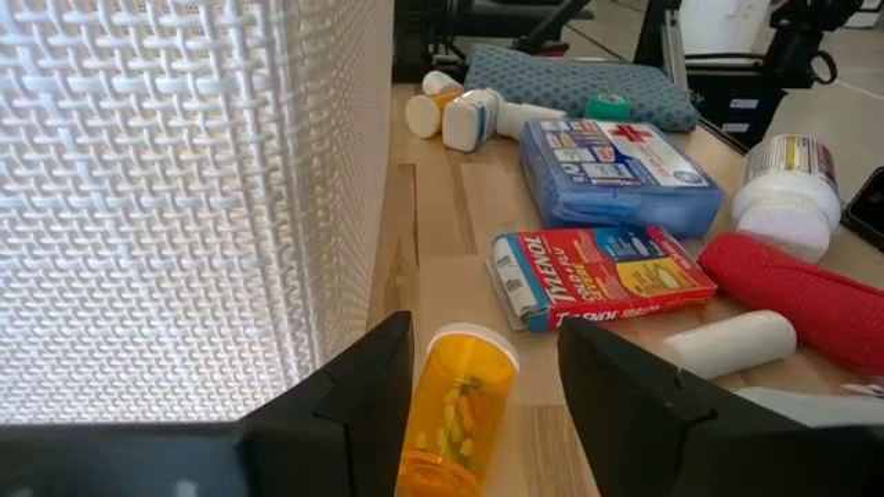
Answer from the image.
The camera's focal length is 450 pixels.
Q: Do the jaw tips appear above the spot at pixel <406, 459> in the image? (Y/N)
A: Y.
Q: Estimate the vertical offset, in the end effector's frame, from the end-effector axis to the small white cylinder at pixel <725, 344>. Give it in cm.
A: The up/down move of the end effector in its own frame that lines it up with the small white cylinder at pixel <725, 344> is 9 cm down.
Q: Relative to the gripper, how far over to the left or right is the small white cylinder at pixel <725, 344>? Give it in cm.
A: Best guess: 16 cm right.
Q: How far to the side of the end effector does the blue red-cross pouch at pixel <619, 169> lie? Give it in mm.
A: About 148 mm right, I think.
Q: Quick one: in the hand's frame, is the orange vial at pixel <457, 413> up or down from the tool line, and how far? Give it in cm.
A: In the gripper's own frame, the vertical correction needed to align with the orange vial at pixel <457, 413> is 9 cm down.
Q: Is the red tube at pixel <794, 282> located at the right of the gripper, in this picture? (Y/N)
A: Y
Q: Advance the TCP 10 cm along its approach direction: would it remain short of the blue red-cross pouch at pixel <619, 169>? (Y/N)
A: Y
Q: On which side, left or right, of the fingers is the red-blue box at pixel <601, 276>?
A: Right, judging by the image.
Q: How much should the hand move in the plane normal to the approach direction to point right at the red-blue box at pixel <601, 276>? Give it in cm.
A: The alignment correction needed for the red-blue box at pixel <601, 276> in the gripper's own frame is 10 cm right and 7 cm down.
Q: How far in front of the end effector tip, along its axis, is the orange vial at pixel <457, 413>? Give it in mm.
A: The orange vial at pixel <457, 413> is 79 mm ahead.
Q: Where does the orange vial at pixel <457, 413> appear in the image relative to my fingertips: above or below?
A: The orange vial at pixel <457, 413> appears below the fingertips in the image.
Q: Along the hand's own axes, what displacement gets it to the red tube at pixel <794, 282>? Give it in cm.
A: Measured from the fingertips in the gripper's frame, the red tube at pixel <794, 282> lies 22 cm right, 6 cm down and 18 cm forward.
